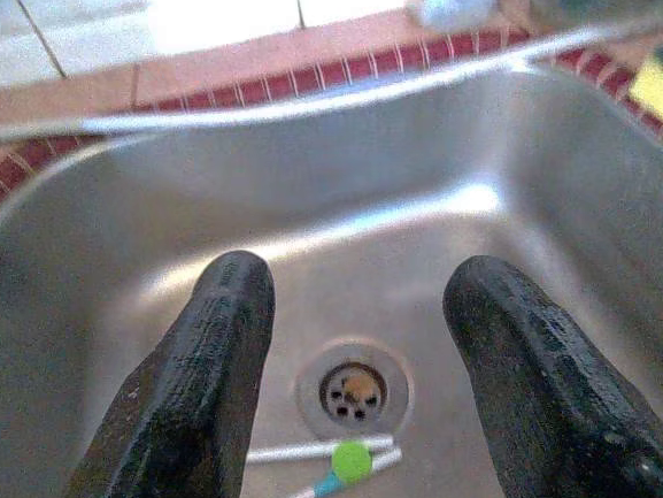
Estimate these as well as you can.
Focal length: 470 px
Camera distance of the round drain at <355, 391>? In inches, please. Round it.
I'd estimate 14 inches.
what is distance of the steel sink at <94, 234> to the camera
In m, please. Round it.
I'd estimate 0.32 metres.
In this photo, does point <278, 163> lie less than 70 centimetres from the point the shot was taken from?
yes
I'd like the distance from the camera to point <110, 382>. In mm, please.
Estimated at 341 millimetres.
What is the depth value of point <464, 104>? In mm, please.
Approximately 332 millimetres.
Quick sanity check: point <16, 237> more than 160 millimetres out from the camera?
yes
